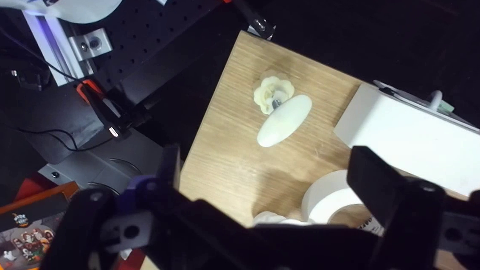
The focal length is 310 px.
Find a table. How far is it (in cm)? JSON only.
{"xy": [225, 142], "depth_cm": 48.0}
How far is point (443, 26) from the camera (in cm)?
116.6
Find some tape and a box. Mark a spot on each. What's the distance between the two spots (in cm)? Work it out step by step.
Tape: at (321, 191), depth ≈ 44.8 cm
Box: at (416, 138), depth ≈ 38.9 cm
Gap across the image ≈ 12.6 cm
Depth gap = 44.8 - 38.9 = 5.9 cm
Distance = √(gap across the image² + depth gap²) = √(12.6² + 5.9²) = 13.9 cm
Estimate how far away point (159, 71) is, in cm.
47.1
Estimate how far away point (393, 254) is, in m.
0.075
